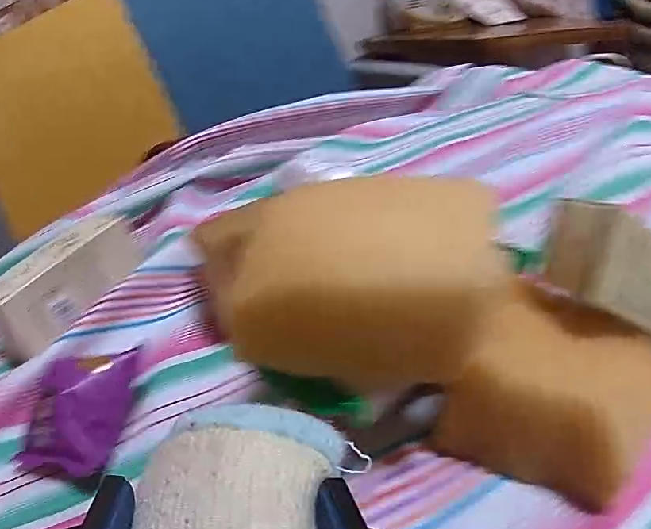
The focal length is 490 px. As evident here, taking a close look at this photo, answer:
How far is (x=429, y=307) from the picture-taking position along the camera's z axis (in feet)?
0.385

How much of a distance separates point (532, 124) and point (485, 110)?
0.238 ft

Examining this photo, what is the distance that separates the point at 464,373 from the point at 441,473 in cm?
3.4

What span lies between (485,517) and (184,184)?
0.369 m

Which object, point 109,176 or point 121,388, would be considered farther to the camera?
point 109,176

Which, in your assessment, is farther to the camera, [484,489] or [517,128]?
[517,128]

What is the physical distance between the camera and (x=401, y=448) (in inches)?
6.09

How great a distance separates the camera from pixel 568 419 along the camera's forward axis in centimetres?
12.0

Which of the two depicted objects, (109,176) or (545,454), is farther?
(109,176)

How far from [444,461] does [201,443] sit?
8.2 centimetres

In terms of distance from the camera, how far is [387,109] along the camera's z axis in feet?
2.007

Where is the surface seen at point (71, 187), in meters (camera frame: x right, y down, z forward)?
(-0.475, -0.165, 0.840)

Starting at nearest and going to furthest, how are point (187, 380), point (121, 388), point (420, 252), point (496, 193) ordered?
point (420, 252), point (121, 388), point (187, 380), point (496, 193)

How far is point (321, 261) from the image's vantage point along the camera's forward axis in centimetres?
12.2

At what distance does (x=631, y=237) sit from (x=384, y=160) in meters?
0.286

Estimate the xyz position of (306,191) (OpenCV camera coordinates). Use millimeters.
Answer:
(-5, -22, 146)

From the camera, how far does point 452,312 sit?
117mm

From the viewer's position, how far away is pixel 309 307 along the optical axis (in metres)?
0.121

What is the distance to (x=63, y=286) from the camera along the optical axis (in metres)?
0.252

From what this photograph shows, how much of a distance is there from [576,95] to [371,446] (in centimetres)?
50.2

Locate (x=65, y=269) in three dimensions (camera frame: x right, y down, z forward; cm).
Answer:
(-14.8, -0.1, 25.3)

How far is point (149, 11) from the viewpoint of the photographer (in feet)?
2.757

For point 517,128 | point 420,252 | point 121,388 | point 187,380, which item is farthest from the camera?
point 517,128
